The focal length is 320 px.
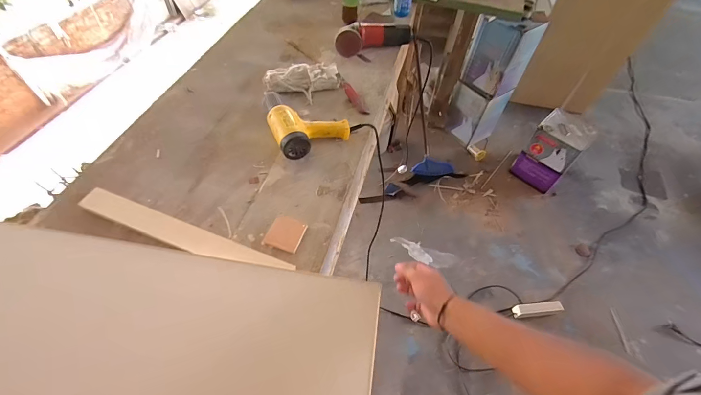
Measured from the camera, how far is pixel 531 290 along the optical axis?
4.888 feet

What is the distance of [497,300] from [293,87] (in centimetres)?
123.9

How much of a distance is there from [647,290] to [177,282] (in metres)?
1.914

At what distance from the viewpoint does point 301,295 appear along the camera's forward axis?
58.6 centimetres

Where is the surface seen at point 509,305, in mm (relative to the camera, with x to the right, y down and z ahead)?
(703, 477, 1405)

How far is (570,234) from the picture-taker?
162.7 centimetres

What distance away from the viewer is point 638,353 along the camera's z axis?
4.469ft

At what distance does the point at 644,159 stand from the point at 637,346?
3.755 ft

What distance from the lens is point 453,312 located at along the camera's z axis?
454mm

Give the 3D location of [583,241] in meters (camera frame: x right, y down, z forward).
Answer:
(1.170, 0.221, 1.605)

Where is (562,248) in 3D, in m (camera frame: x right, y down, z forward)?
(1.071, 0.260, 1.615)

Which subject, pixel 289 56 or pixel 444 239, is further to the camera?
pixel 444 239

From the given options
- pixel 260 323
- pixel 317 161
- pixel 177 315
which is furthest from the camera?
pixel 317 161

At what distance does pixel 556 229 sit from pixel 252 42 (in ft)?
5.461

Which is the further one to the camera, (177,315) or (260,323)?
(260,323)

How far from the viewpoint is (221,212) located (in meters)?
0.702

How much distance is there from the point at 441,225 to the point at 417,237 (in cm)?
15.9

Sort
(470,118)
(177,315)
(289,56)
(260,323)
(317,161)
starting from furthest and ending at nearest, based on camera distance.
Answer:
(470,118) > (289,56) > (317,161) > (260,323) > (177,315)

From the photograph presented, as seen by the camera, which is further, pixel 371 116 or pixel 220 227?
pixel 371 116

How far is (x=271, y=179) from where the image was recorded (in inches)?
29.67

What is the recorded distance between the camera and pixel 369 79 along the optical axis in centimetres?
98.9

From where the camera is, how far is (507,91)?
1686 mm

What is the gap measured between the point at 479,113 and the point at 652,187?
110.2cm
